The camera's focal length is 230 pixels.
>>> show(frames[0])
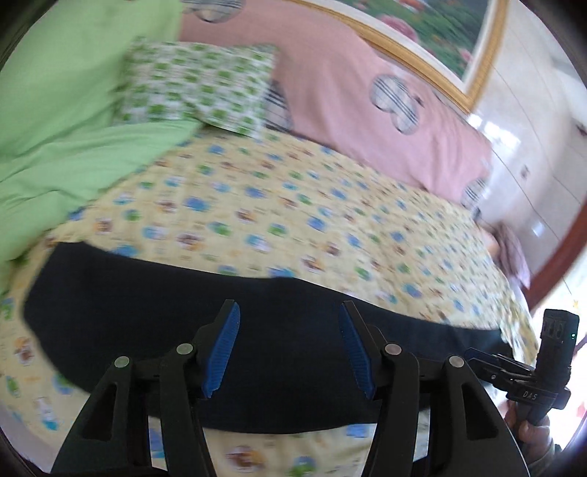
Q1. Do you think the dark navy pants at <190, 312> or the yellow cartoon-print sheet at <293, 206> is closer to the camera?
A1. The dark navy pants.

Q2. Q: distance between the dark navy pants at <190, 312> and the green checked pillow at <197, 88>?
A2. Approximately 44.1 centimetres.

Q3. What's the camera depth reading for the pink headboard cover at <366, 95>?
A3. Approximately 50.0 centimetres.

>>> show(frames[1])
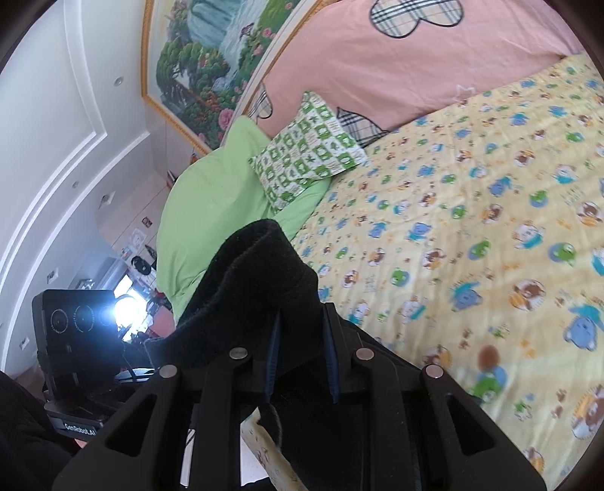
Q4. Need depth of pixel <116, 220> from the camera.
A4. Approximately 219.3 centimetres.

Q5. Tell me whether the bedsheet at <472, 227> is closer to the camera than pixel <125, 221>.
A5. Yes.

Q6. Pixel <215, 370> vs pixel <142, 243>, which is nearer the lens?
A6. Pixel <215, 370>.

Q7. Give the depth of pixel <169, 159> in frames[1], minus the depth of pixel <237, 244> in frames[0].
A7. 172.0 centimetres.

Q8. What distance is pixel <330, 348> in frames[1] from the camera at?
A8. Approximately 8.4 centimetres.

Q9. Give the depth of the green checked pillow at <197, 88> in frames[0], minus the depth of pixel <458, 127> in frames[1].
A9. 5.9 centimetres.

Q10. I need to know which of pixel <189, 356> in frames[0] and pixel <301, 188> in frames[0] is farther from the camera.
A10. Pixel <301, 188> in frames[0].

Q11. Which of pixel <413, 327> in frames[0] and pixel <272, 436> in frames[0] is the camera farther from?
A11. Pixel <413, 327> in frames[0].

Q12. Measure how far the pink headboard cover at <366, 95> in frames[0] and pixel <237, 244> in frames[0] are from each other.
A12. Approximately 54.0 centimetres.

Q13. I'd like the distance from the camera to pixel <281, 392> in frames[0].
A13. Approximately 18.0 centimetres.

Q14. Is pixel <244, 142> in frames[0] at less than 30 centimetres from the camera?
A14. No.

